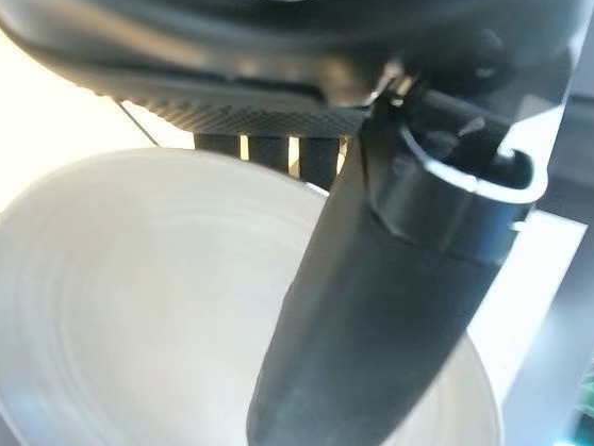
Guess how far point 96,238 is from the lens. Give it in centimeters.
14
Guess how far point 317,278 is from the lens. Give it in centimeters.
7
Guess how far point 194,25 is from the lens. Give it in centimeters.
5
Guess how far point 185,395 is from the lens. Give it in centimeters.
17
